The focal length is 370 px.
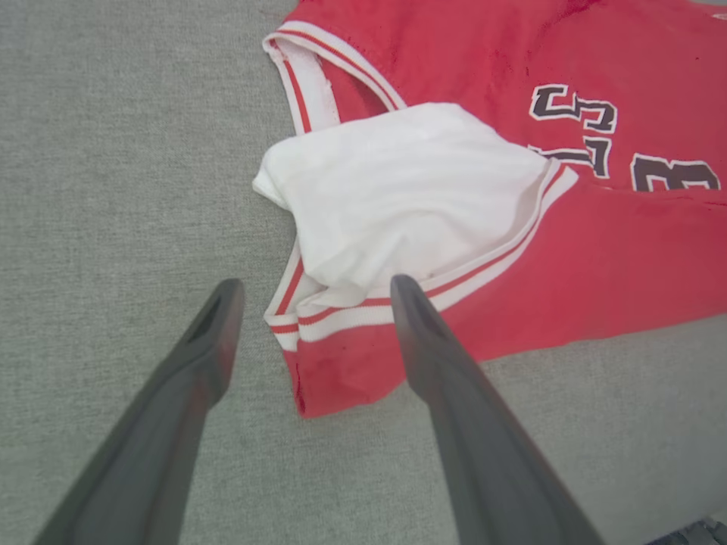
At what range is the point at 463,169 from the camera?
0.181 metres

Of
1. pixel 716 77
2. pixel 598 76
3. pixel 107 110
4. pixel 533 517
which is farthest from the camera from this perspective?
pixel 716 77

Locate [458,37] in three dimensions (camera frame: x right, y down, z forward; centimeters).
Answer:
(5.5, -13.7, 21.3)

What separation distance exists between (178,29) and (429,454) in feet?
0.825

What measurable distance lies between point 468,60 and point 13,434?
0.934ft

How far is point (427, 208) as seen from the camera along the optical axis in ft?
0.564

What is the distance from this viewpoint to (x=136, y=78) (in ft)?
0.556

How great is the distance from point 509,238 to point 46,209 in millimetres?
211

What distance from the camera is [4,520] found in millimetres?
130

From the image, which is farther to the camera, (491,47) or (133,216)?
(491,47)

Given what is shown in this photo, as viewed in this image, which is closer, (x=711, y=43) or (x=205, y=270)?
(x=205, y=270)

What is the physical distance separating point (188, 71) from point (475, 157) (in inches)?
5.92

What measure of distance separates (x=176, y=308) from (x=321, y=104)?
12.2 cm

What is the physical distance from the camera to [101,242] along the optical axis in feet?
0.502

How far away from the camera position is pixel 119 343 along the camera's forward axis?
0.489 ft

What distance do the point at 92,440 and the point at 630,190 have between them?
12.18 inches

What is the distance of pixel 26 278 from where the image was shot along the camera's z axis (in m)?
0.144

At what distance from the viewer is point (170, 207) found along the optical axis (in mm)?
163

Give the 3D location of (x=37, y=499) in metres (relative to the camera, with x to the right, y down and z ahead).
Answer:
(-0.129, 0.090, 0.134)

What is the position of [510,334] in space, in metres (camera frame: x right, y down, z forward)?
(0.074, 0.031, 0.194)

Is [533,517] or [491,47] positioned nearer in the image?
[533,517]

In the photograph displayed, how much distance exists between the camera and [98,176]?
157 millimetres

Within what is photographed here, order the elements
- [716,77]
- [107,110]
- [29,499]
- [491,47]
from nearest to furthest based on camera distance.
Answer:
[29,499] → [107,110] → [491,47] → [716,77]
